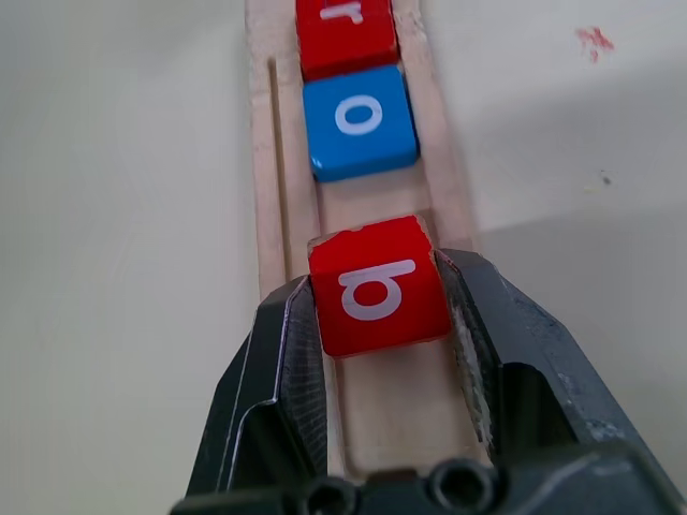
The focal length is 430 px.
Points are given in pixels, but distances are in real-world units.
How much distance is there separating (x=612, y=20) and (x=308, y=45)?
9.4cm

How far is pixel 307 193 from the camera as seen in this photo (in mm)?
118

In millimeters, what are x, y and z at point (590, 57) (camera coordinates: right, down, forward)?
(76, -60, 127)

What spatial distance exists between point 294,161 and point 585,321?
8.7 cm

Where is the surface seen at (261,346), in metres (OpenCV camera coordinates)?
(-0.013, 0.015, 0.072)

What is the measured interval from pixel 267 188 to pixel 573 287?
0.086 m

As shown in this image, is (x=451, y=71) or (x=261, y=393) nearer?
(x=261, y=393)

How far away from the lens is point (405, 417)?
10.2 cm

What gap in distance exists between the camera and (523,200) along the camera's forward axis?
0.116 meters

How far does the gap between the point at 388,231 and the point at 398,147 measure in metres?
0.030

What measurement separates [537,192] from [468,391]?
0.061 m

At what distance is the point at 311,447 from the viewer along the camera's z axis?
0.232ft

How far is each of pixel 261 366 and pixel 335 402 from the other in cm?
4.3

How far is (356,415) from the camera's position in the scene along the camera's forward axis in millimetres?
103

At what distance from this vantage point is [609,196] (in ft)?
0.374

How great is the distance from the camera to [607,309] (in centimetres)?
10.5

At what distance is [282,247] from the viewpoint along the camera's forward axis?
11.6cm

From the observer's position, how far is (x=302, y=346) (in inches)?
3.16

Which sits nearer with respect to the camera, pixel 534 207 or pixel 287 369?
pixel 287 369

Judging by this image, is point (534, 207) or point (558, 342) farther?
point (534, 207)

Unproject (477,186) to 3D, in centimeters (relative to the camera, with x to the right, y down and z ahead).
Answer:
(3.9, -2.0, 11.8)
